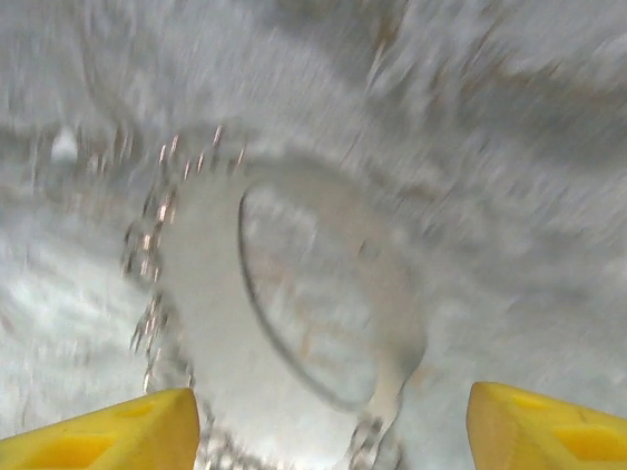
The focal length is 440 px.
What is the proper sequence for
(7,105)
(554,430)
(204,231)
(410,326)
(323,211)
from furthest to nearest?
(7,105)
(204,231)
(323,211)
(410,326)
(554,430)

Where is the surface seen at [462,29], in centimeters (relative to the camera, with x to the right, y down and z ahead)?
(6.8, -9.3, 19.5)

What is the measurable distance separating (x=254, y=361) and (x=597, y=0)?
0.218 m

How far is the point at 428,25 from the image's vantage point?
0.658 feet

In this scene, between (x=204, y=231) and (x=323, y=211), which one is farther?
(x=204, y=231)

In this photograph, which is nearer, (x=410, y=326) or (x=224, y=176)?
(x=410, y=326)

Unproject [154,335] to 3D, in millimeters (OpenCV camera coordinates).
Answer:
(-83, 53, 229)

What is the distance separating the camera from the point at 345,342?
19.4 centimetres

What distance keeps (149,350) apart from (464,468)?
0.161 m

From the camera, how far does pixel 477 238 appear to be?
7.13 inches

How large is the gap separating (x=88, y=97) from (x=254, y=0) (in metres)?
0.117

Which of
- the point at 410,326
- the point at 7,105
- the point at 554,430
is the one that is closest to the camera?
the point at 554,430

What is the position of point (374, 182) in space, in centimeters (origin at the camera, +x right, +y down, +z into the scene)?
(2.8, -2.4, 19.9)

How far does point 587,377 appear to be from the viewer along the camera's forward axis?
0.161 m

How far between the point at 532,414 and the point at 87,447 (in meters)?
0.076

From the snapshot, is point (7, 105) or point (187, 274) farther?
point (7, 105)

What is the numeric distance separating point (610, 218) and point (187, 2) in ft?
0.793

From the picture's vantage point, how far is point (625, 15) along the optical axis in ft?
0.567

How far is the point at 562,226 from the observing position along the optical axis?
6.72 inches

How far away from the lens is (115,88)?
0.260 metres

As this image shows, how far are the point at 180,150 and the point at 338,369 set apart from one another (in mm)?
141

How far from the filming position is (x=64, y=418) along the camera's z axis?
242mm

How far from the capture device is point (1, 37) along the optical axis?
11.80 inches
